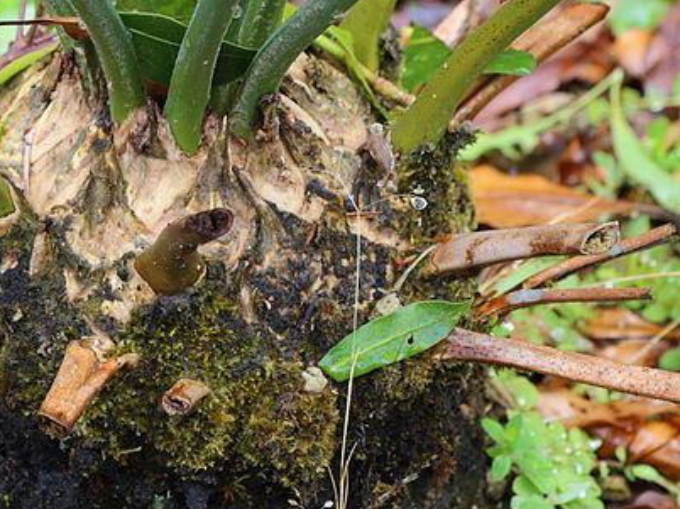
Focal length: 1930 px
**From the fallen leaf near [540, 202], how far is the spot at pixel [22, 347]?**
47.6 cm

**From the spot at pixel [100, 300], how far is the spot at pixel [445, 394]?**
17.7 cm

**Would you say the spot at pixel [202, 438] or the fallen leaf near [540, 202] is farther from the camera?**
the fallen leaf near [540, 202]

**What's the distance from my viewpoint to the spot at pixel [100, 300]?**
83.7 cm

